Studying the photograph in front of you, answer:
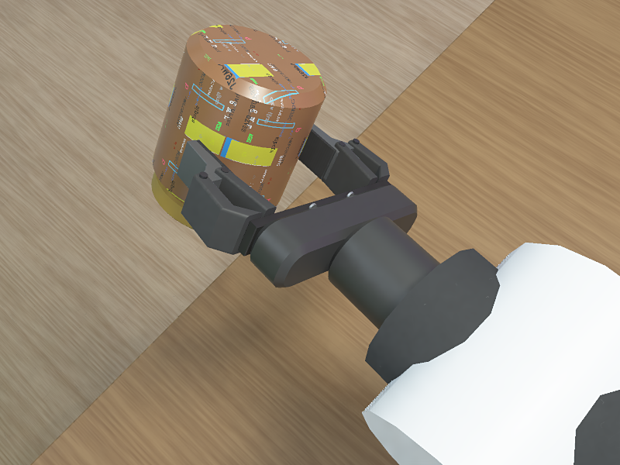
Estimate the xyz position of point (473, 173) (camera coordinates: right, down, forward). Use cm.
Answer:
(15.6, -5.6, 67.3)

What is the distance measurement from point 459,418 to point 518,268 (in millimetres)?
87

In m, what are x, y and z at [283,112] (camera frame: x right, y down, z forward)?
(-0.015, -0.067, 0.393)

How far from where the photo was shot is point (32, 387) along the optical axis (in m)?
1.37

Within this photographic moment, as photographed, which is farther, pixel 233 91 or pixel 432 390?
pixel 233 91

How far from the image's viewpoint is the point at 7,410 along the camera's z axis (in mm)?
1356

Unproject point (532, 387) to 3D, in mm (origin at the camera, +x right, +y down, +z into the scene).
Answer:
(95, 66, 302)

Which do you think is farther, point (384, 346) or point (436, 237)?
point (436, 237)

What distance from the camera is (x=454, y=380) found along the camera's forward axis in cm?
31.4

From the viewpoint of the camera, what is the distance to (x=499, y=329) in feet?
1.06

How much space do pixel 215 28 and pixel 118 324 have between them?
1.09 metres

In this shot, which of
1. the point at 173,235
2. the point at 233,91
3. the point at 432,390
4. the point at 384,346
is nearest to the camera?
the point at 432,390

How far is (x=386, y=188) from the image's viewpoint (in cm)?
43.1

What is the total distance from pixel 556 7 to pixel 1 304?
1.20 m

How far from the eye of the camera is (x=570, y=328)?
31.2cm

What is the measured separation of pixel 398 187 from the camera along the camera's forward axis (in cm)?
67.3

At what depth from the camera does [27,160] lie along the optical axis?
5.257 feet

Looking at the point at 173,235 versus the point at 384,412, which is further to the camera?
the point at 173,235

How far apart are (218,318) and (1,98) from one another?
130.6 centimetres

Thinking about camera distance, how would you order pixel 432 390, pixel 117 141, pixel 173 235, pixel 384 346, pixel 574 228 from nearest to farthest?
1. pixel 432 390
2. pixel 384 346
3. pixel 574 228
4. pixel 173 235
5. pixel 117 141

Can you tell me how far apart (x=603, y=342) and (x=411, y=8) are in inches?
60.01

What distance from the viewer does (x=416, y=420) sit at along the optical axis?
1.010 feet

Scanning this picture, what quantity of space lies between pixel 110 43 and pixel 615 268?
1.43m
